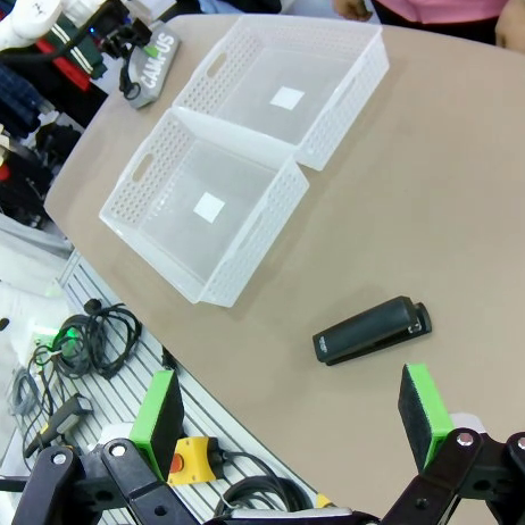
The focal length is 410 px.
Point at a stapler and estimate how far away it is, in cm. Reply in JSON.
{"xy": [373, 328], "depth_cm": 38.3}
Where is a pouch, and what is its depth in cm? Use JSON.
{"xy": [157, 68], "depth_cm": 79.7}
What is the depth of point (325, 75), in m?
0.59
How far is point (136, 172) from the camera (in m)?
0.64
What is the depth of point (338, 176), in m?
0.52
